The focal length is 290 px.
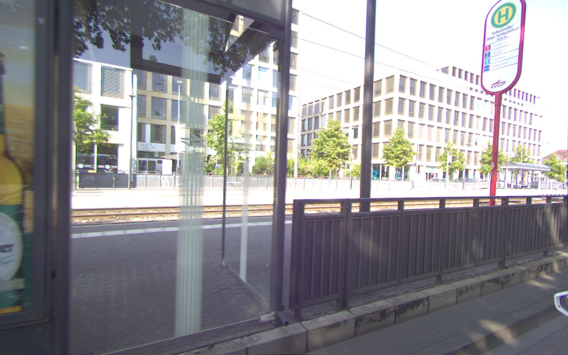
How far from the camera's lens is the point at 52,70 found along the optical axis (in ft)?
4.98

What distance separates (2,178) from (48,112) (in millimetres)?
391

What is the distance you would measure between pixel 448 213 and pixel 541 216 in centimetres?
383

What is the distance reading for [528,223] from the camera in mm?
4532

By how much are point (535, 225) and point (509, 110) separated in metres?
84.7

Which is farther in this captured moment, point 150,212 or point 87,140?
point 150,212

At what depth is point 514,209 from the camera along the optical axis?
10041 millimetres

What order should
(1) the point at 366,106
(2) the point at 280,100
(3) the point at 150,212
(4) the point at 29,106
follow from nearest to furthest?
(4) the point at 29,106, (2) the point at 280,100, (1) the point at 366,106, (3) the point at 150,212

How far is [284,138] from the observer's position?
233cm

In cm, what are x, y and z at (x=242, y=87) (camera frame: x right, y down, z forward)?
(-43, -87, 286)

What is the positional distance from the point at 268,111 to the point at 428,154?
200 feet

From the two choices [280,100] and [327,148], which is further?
[327,148]

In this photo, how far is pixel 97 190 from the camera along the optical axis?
163 cm

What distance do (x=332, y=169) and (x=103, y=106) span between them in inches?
1743

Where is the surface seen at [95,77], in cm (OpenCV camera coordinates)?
(-107, -55, 163)

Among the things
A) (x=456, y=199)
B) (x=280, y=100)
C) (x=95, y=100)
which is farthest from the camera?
(x=456, y=199)

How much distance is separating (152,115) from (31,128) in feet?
147

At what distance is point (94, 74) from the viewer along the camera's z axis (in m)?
1.60

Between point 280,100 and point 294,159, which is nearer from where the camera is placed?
point 280,100

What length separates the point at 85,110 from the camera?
60.8 inches

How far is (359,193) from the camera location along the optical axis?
114 inches

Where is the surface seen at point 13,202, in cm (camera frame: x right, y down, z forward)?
(-140, 11, 149)

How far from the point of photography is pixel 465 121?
201 feet
